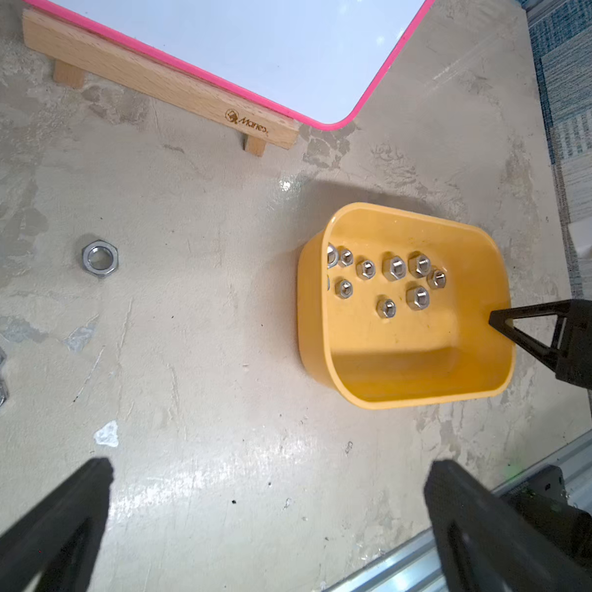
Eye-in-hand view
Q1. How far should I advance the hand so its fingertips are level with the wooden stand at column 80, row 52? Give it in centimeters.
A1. About 18.6 cm.

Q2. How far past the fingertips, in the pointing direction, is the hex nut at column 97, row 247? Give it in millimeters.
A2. About 166 mm.

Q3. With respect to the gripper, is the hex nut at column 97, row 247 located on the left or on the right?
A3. Left.

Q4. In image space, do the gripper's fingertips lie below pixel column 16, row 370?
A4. Yes.

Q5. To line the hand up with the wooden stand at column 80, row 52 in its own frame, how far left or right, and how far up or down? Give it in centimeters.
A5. Left 12.2 cm and up 11.8 cm.

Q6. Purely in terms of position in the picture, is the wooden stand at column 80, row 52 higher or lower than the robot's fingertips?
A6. Higher.

